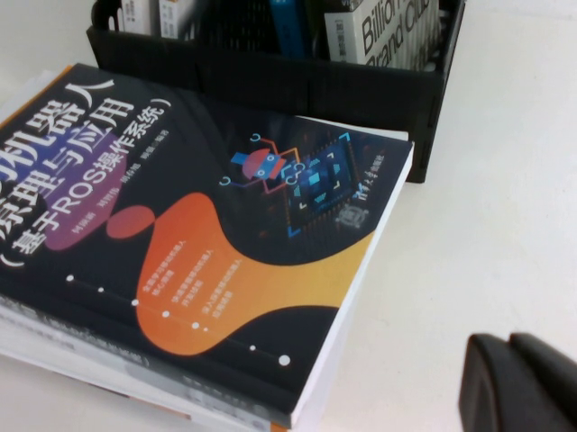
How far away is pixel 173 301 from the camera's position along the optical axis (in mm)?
255

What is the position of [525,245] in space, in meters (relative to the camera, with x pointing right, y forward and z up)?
(0.156, 0.360, -0.011)

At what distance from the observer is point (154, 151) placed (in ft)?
1.07

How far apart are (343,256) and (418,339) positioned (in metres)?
0.09

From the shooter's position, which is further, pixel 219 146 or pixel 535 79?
pixel 535 79

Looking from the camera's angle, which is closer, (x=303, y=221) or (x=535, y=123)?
(x=303, y=221)

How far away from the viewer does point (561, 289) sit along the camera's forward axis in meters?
0.34

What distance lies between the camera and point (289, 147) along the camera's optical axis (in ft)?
1.05

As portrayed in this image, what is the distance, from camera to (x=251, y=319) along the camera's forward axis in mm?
246

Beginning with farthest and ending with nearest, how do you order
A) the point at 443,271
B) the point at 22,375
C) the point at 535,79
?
the point at 535,79, the point at 443,271, the point at 22,375

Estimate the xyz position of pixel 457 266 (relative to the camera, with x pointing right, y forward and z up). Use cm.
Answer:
(10.9, 35.2, -2.5)

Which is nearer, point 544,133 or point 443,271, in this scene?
point 443,271

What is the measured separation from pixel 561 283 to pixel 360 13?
0.687ft

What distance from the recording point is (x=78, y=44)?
20.76 inches

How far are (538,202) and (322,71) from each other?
0.578 ft

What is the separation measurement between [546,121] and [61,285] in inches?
14.87

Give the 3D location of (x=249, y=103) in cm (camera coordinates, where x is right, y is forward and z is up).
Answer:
(-2.7, 39.7, 9.0)

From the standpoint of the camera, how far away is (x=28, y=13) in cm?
56.5

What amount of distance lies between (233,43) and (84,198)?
0.728ft

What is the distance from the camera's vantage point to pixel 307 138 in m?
0.33

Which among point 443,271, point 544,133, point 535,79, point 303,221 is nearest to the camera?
point 303,221

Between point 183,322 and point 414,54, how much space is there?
32.2cm

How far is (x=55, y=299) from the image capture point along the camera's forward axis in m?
0.26
